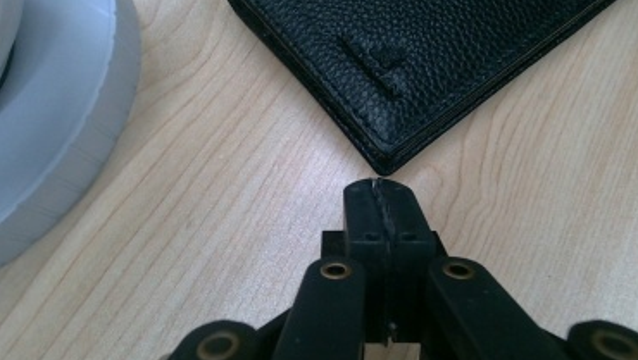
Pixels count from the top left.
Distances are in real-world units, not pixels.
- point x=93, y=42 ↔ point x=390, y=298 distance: 123 mm
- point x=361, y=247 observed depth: 77 mm
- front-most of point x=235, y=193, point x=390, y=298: point x=390, y=298
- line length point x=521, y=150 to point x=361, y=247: 76 mm
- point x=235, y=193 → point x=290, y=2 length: 65 mm
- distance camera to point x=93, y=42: 126 mm
